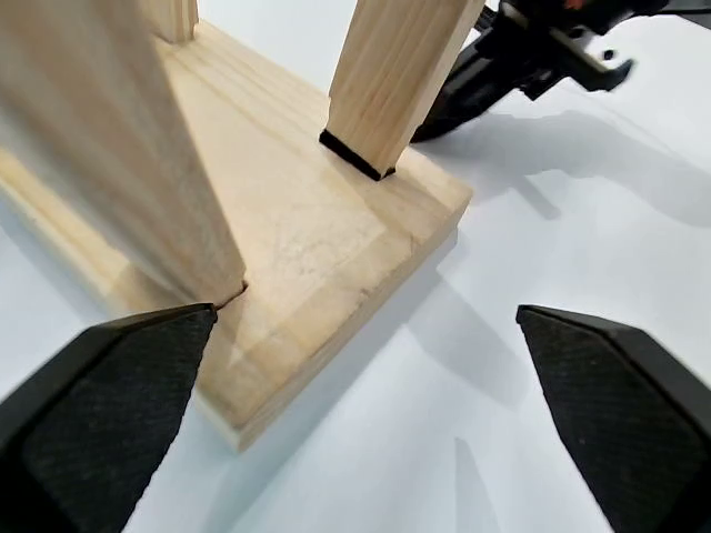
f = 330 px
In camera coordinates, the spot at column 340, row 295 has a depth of 12.2cm.
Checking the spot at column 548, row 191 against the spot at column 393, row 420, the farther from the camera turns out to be the spot at column 548, row 191.
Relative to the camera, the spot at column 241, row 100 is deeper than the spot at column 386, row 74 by 4.4cm.
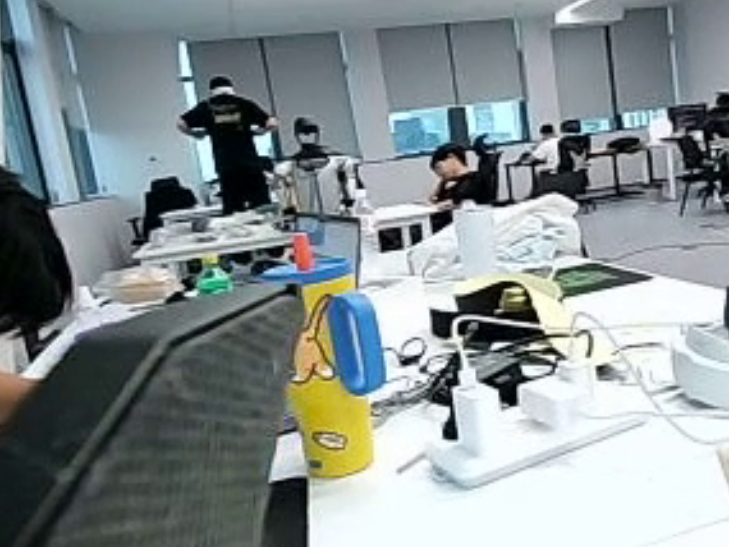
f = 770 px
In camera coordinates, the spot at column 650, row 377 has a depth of 87.9cm.
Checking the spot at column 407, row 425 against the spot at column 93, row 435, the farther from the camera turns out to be the spot at column 407, row 425.
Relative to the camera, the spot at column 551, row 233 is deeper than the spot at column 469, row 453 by 106.9cm.
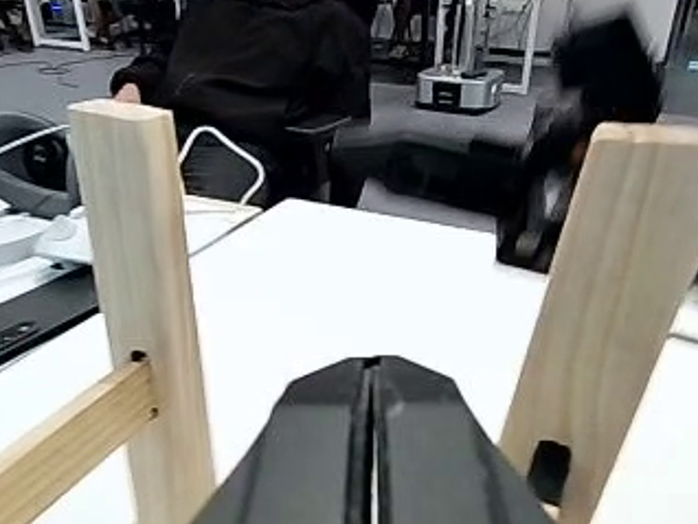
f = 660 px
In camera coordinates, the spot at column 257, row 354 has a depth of 53.1cm.
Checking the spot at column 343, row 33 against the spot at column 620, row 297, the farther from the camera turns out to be the spot at column 343, row 33.
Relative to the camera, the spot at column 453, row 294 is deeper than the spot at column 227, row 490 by 54.6cm.
